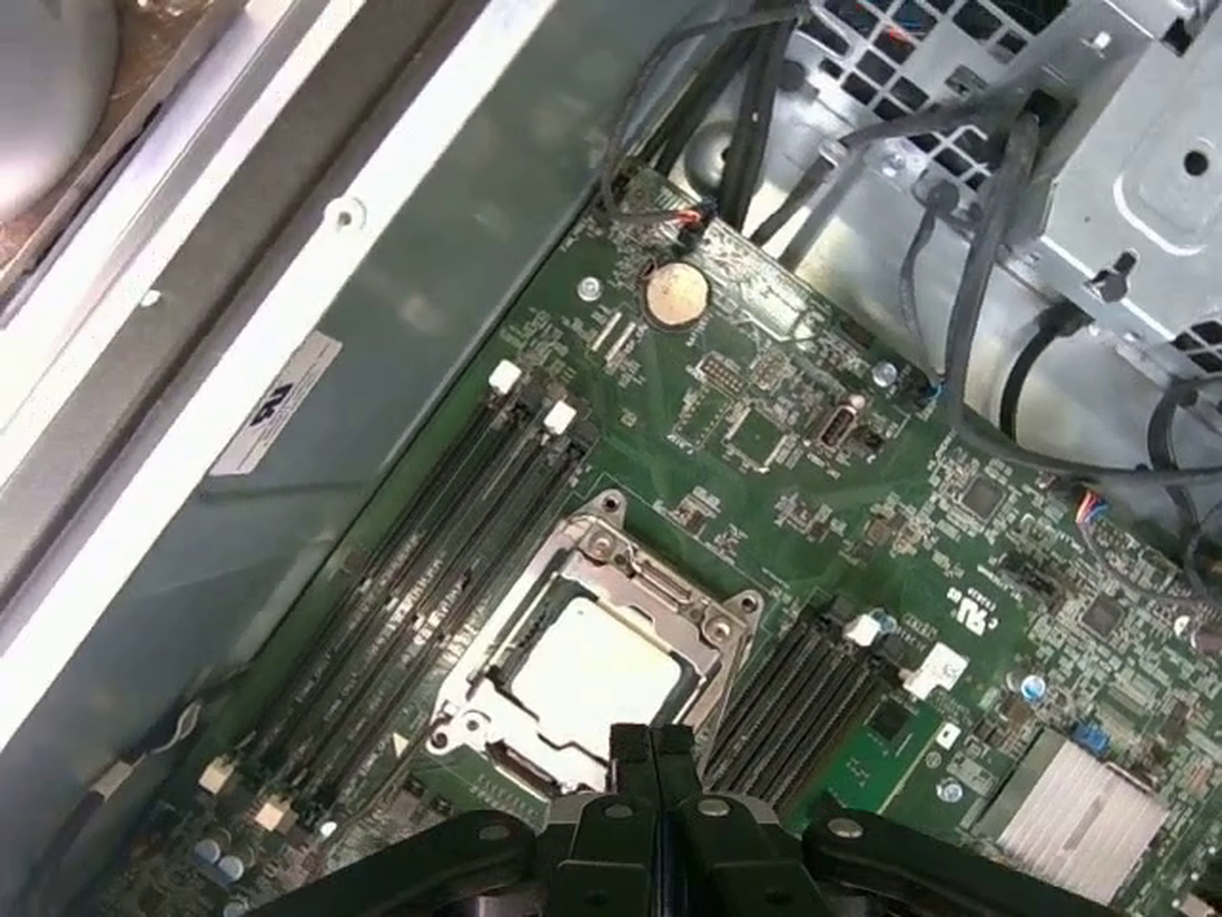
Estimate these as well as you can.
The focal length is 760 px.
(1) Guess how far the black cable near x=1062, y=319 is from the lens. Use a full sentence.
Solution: Measured from the camera, the black cable near x=1062, y=319 is 25.8 centimeters away.
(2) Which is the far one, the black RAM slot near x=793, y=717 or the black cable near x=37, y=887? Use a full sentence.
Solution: Between the black RAM slot near x=793, y=717 and the black cable near x=37, y=887, the greater distance from the camera belongs to the black RAM slot.
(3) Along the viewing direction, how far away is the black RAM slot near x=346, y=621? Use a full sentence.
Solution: The black RAM slot near x=346, y=621 sits 24.1 centimeters from the camera.
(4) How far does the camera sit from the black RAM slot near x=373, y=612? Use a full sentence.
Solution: The camera depth at the black RAM slot near x=373, y=612 is 23.7 centimeters.
